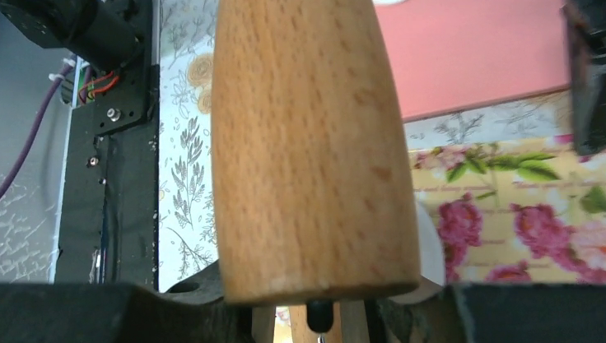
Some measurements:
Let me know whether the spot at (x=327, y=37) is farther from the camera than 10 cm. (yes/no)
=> No
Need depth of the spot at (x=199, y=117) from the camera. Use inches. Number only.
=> 14.0
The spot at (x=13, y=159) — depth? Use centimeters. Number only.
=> 43.8
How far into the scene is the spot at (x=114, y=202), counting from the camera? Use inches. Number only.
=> 14.1
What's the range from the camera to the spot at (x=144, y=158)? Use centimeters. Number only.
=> 36.3
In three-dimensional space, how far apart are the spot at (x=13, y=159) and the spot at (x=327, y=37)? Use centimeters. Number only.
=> 51.5
